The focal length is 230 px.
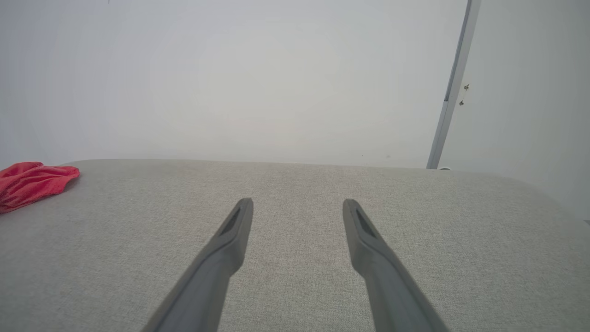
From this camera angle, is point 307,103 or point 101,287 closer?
point 101,287

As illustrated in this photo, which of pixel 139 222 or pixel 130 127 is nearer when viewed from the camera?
pixel 139 222

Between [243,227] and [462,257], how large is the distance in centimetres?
24.7

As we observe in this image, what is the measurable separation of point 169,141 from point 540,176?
1.01 metres

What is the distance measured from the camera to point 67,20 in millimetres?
518

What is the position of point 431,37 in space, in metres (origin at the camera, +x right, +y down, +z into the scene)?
(0.279, -0.259, 0.456)

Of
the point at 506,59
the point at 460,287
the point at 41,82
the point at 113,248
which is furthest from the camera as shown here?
the point at 41,82

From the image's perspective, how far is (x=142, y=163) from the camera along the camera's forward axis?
484mm

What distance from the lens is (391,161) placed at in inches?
22.98

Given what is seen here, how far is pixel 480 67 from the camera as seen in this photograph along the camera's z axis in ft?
1.63

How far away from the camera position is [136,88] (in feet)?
1.91

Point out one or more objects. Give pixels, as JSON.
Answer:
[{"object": "garment", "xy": [32, 182]}]

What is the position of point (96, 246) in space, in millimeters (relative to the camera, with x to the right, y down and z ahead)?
(-236, 97, 265)

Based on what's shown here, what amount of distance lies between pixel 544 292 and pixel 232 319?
0.907 ft

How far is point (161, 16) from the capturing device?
49.5 cm

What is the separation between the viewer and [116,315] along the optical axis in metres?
0.20

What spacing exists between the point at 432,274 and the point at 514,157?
57.9 centimetres

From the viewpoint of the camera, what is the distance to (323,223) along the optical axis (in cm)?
27.9
